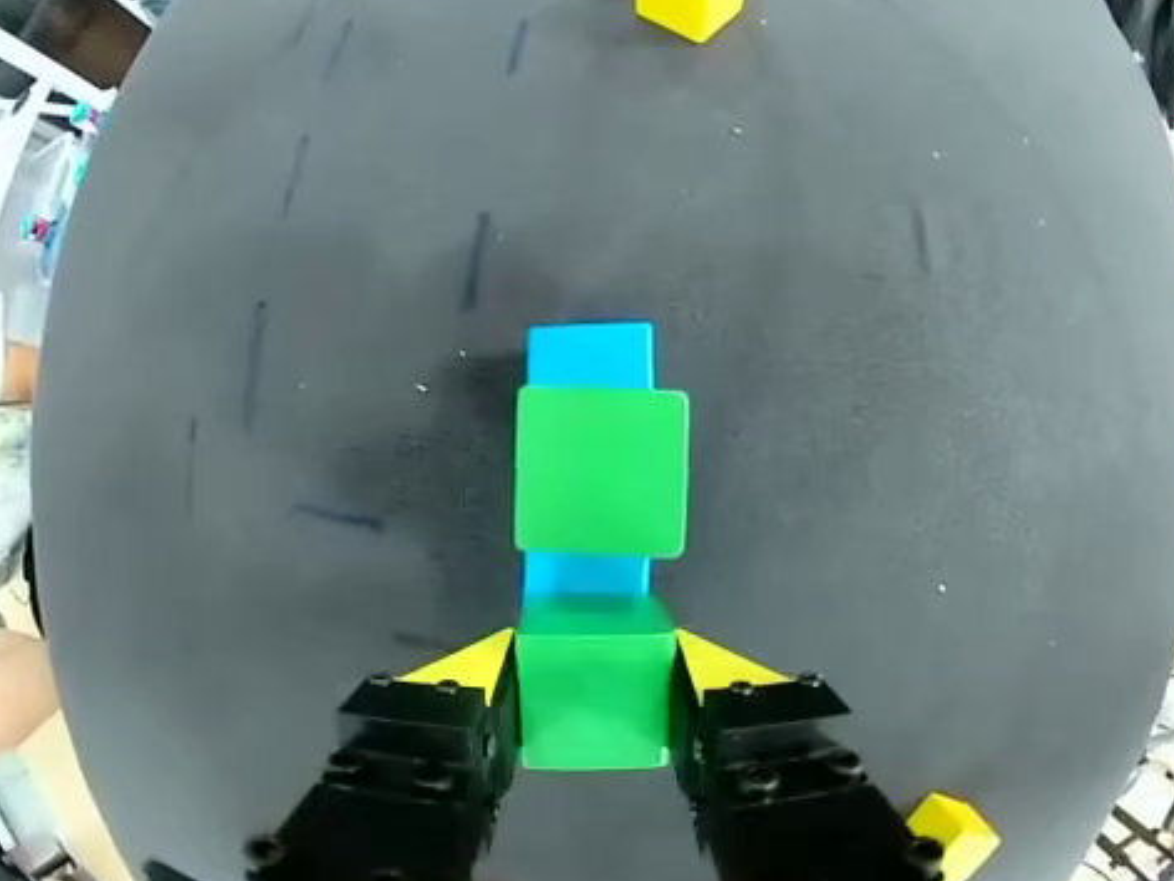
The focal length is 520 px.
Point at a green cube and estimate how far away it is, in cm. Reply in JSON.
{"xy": [600, 454], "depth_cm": 9.0}
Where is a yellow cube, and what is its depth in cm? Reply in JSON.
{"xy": [943, 820], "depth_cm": 12.3}
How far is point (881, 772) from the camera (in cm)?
14.1
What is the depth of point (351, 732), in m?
0.063
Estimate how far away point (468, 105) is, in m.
0.155
